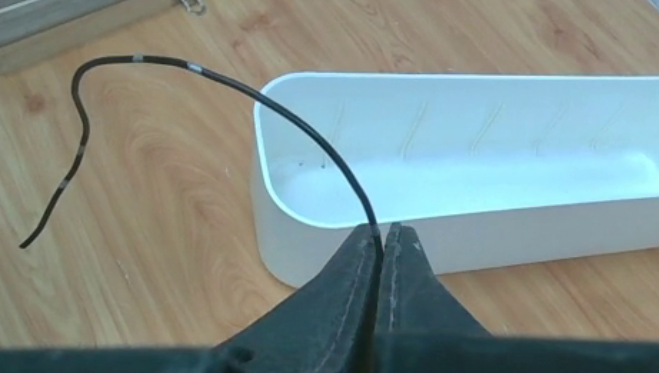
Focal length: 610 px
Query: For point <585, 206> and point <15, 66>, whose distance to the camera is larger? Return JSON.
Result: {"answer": "point <15, 66>"}
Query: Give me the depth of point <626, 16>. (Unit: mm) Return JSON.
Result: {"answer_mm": 595}
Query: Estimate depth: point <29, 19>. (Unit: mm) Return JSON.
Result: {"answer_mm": 411}
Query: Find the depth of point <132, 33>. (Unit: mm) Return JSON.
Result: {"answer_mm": 454}
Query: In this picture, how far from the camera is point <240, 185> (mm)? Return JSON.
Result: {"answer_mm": 398}
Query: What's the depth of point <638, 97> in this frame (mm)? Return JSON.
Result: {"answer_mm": 425}
